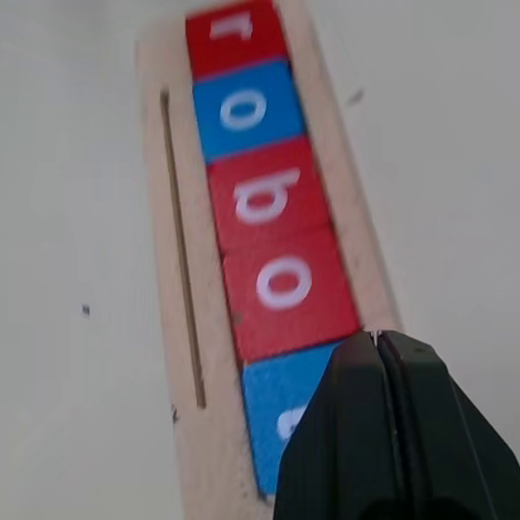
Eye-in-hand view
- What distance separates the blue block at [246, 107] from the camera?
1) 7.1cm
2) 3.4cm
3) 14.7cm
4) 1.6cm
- 3
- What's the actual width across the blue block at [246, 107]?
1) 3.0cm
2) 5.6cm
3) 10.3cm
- 1
